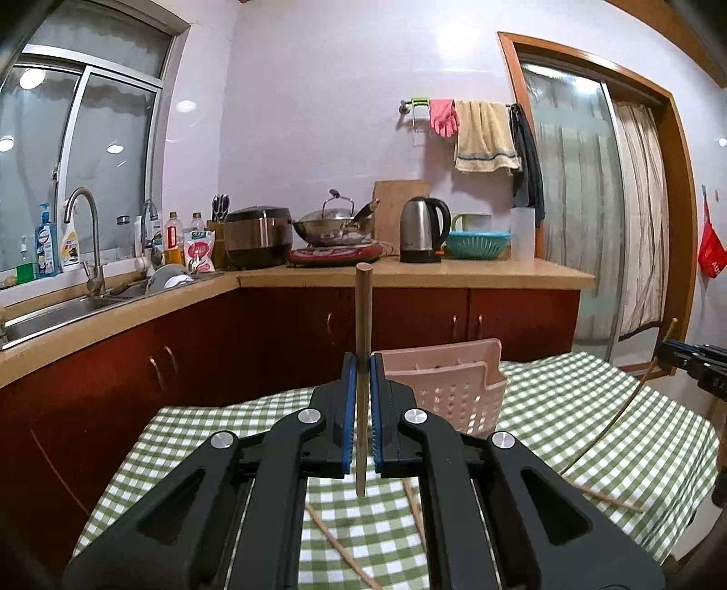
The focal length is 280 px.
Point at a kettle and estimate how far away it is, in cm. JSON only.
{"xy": [420, 232], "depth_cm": 93.2}
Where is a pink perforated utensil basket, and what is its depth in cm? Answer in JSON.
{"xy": [455, 390], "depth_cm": 31.6}
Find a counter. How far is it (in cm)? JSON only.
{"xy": [409, 272], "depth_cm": 76.5}
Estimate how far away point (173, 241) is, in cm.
96.6
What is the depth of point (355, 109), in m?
1.199
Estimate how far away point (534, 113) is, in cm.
120.0
